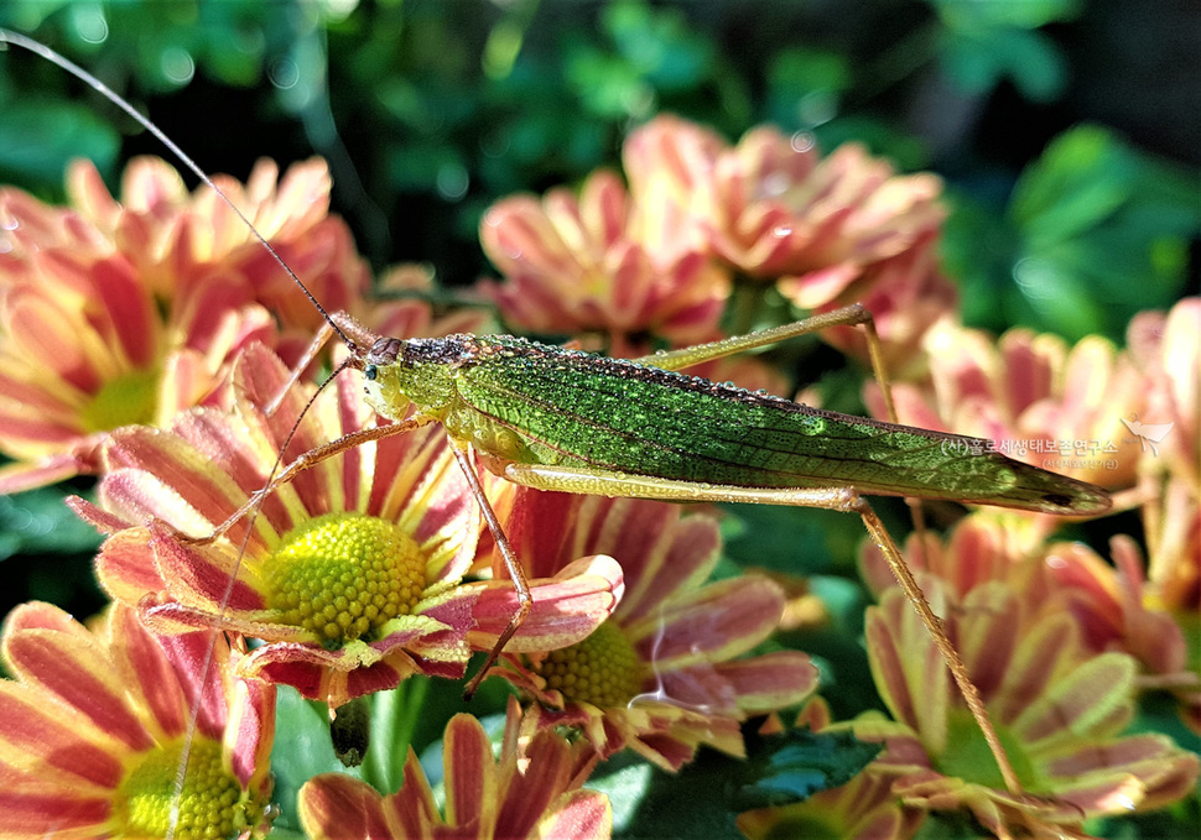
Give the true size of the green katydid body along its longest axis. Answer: 0.051 metres
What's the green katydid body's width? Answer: 0.007 metres
